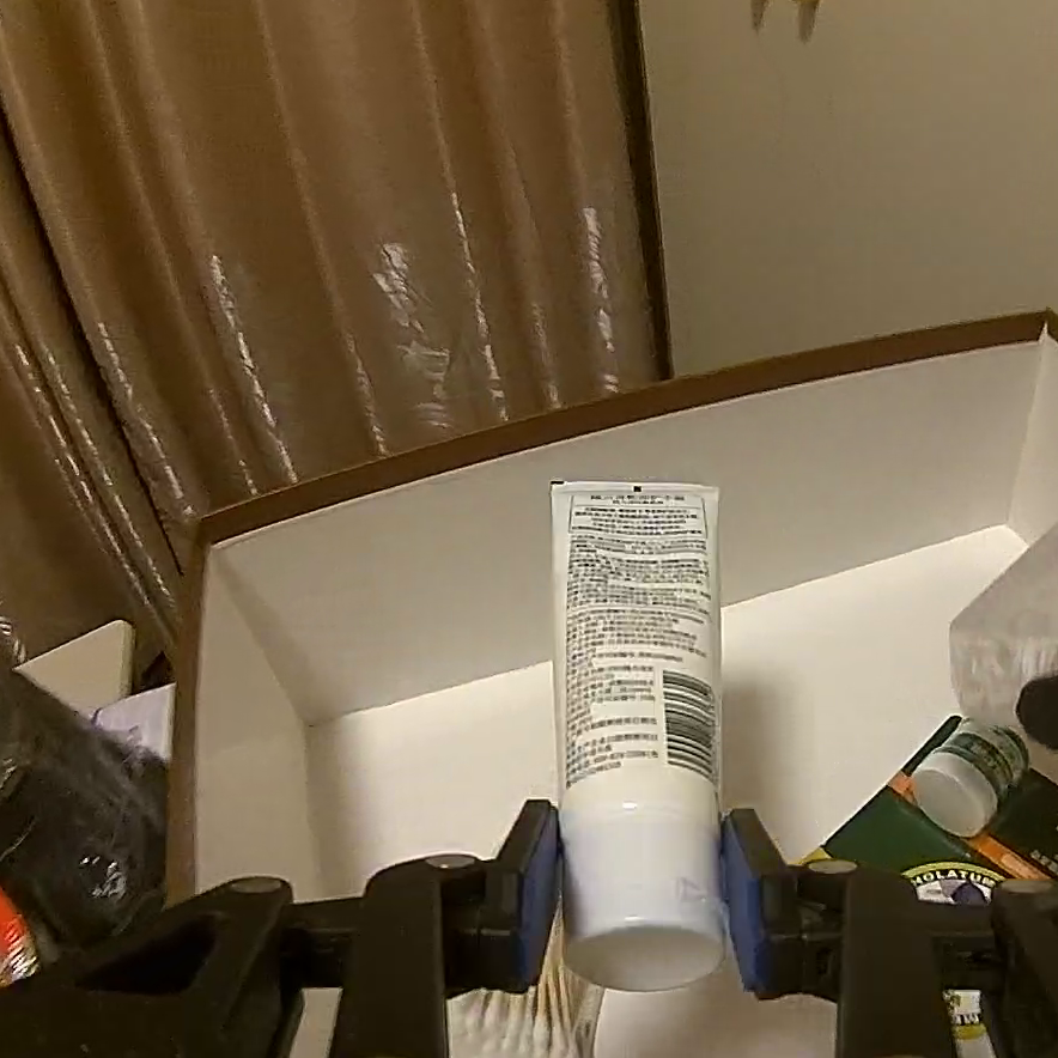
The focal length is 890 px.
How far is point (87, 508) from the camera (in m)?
1.143
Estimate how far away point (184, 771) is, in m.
0.212
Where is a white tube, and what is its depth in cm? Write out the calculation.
Location: (639, 625)
Edge pixels: (558, 737), (717, 735)
Size in pixels = sqrt((717 - 558)**2 + (737 - 735)**2) = 159 px
True size ~ 2.9 cm
Distance = focal length * true size / size in pixels = 890 * 2.9 / 159 = 16.2 cm
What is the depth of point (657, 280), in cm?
124.6
